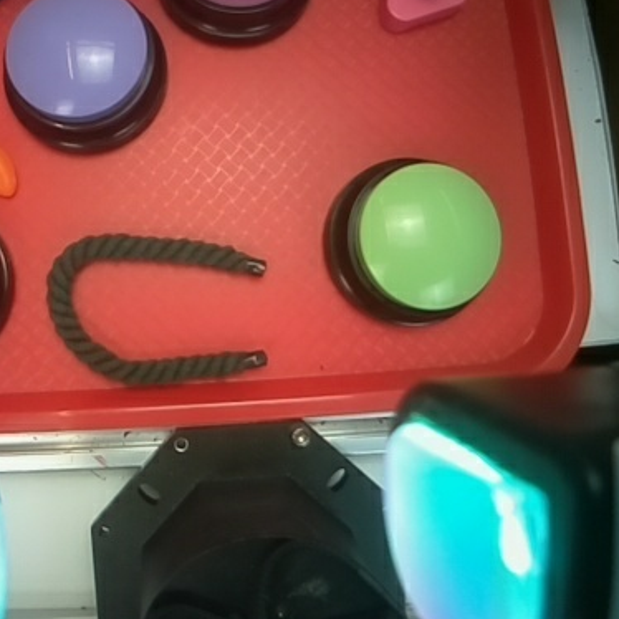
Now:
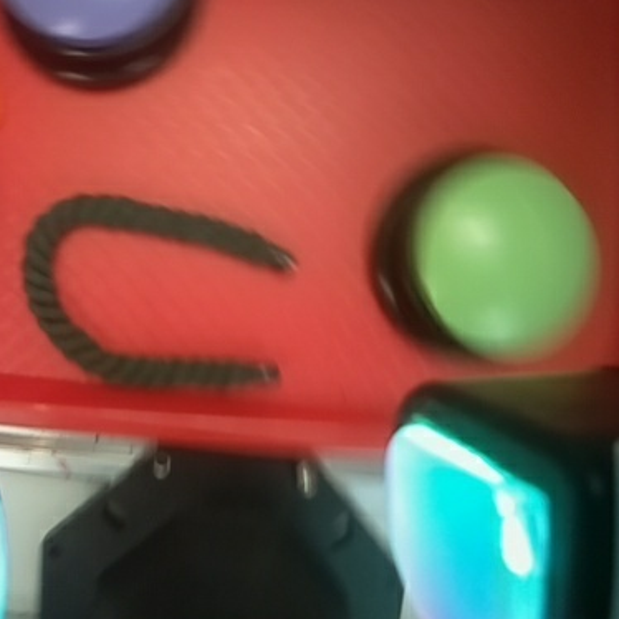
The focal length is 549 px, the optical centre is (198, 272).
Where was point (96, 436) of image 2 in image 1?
[125, 431]
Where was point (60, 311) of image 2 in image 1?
[82, 332]
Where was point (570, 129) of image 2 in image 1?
[475, 133]
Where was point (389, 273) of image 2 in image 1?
[343, 266]
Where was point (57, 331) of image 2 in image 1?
[81, 349]
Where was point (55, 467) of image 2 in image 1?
[94, 463]
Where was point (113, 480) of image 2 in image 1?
[143, 466]
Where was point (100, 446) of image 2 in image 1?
[129, 439]
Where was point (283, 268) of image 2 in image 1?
[257, 273]
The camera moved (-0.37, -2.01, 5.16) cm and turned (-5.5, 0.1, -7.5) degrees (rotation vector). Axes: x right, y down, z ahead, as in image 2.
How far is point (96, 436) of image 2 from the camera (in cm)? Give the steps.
Match in image 1: (125, 431)
Lens distortion: small
Corrected for the turn = (125, 431) rotated by (5.5, -0.1, 7.5) degrees = (109, 365)
Disparity in y = 365 - 436 = -71 px
Pixels from centre = 365 - 272 = 93 px
Depth = (focal length × move down - pixels from centre × move ahead) / disparity = (549 × (-2.01) - 93 × 5.16) / (-71) = (-1103.49 - 479.88) / (-71) = -1583.37 / (-71) = 22.3 cm
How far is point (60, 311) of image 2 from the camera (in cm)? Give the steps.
Match in image 1: (82, 332)
Lens distortion: small
Corrected for the turn = (82, 332) rotated by (5.5, -0.1, 7.5) degrees = (78, 264)
Disparity in y = 264 - 311 = -47 px
Pixels from centre = 264 - 272 = -8 px
Depth = (focal length × move down - pixels from centre × move ahead) / disparity = (549 × (-2.01) - (-8) × 5.16) / (-47) = (-1103.49 - (-41.28)) / (-47) = -1062.21 / (-47) = 22.6 cm
